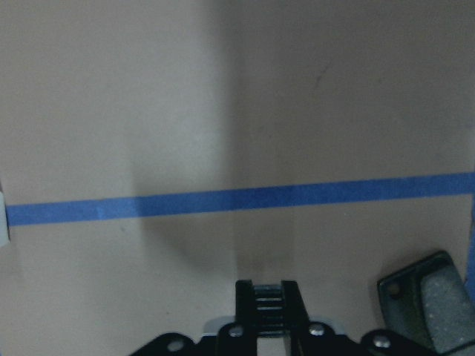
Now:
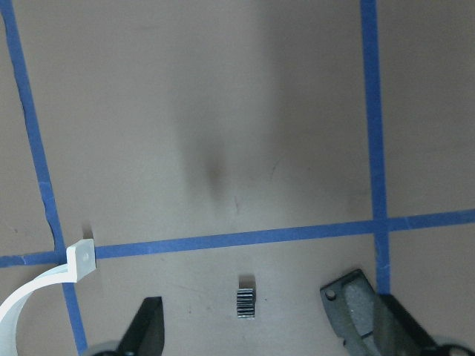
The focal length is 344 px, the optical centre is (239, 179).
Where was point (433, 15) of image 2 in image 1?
out of view
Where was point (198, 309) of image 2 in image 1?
[180, 309]
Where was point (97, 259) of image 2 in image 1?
[11, 226]
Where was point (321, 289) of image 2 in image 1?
[380, 281]
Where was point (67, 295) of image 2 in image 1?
out of view
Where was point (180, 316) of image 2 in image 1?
[151, 319]
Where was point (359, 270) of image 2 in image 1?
[444, 253]
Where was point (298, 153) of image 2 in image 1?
[367, 50]
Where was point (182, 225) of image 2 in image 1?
[156, 172]
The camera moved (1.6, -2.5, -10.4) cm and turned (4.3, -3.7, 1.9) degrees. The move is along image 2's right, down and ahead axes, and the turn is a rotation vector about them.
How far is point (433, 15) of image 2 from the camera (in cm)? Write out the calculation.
Match in image 1: out of view, so can't triangulate
Estimated depth ≈ 21.7 cm
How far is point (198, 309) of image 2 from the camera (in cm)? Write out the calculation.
Match in image 1: (180, 309)
Lens distortion: small
Without the rotation = (180, 309) rotated by (-4.3, 3.7, -1.9) degrees = (206, 340)
Parallax in y = 340 − 309 = 31 px
Pixels from centre = 340 − 179 = 161 px
Depth = (focal length × move down − pixels from centre × move ahead) ÷ parallax = (344 × (-2.5) − 161 × (-10.4)) ÷ 31 = (-860 − (-1674.4)) ÷ 31 = 814.4 ÷ 31 = 26.3 cm
